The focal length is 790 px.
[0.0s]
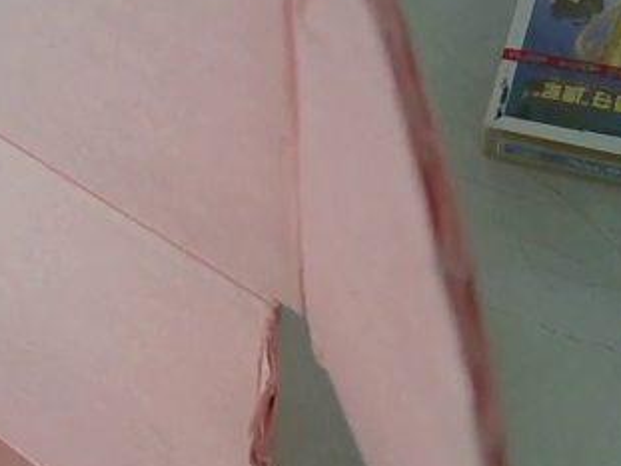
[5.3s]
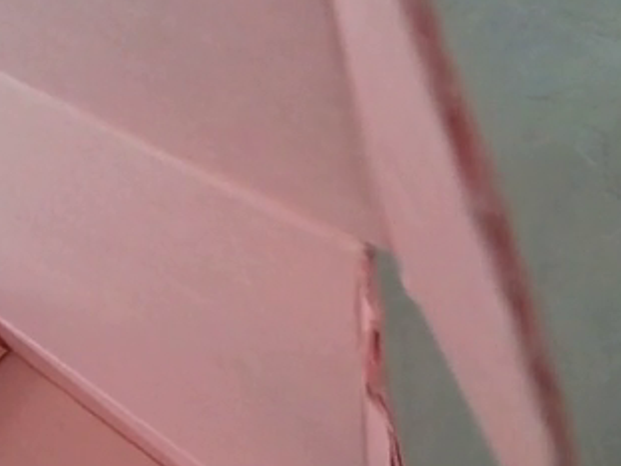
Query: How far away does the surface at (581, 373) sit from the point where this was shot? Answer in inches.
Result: About 7.9 inches from the camera.
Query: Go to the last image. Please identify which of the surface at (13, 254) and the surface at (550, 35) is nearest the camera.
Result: The surface at (13, 254).
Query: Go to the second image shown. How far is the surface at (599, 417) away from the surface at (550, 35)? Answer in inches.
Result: That's roughly 4.8 inches.
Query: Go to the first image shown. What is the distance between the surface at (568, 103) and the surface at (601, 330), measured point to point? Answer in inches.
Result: approx 2.2 inches
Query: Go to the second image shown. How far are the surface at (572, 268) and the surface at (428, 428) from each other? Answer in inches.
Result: I'd say 2.3 inches.
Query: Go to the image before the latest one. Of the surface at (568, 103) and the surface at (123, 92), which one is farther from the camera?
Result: I'd go with the surface at (568, 103).
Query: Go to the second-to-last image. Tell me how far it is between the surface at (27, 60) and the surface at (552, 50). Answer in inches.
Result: approx 5.5 inches
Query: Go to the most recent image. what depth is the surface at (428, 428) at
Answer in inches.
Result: The camera is 8.0 inches from the surface at (428, 428).
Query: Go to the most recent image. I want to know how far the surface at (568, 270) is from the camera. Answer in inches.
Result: About 8.5 inches from the camera.
